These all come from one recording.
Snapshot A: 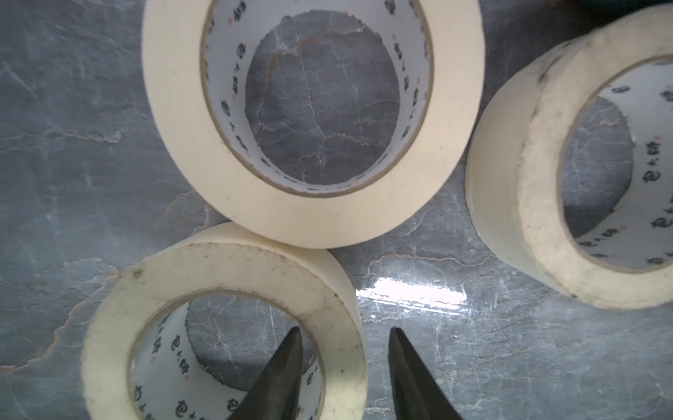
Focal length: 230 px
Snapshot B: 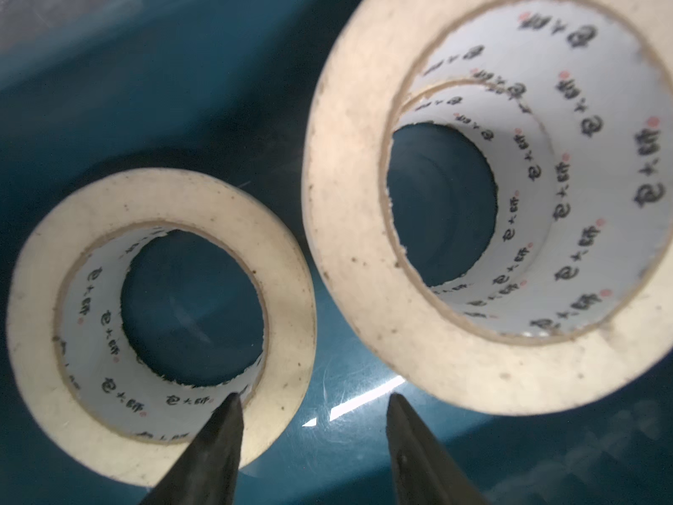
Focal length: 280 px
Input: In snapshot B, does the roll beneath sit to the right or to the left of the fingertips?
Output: left
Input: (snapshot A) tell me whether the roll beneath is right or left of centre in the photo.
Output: right
